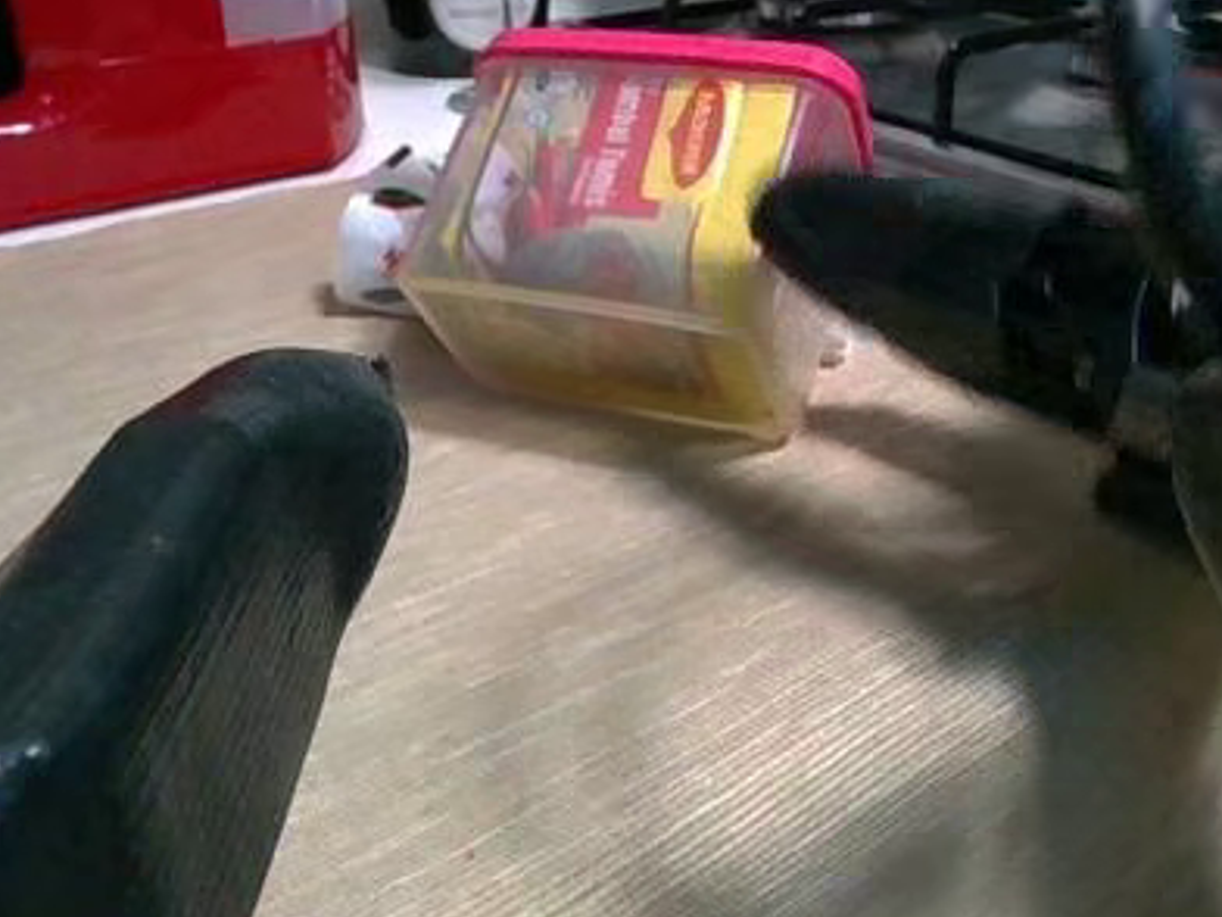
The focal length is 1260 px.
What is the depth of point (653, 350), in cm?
25.8
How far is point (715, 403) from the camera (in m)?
0.267
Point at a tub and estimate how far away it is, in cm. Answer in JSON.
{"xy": [628, 232], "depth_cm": 25.5}
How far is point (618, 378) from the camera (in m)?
0.272
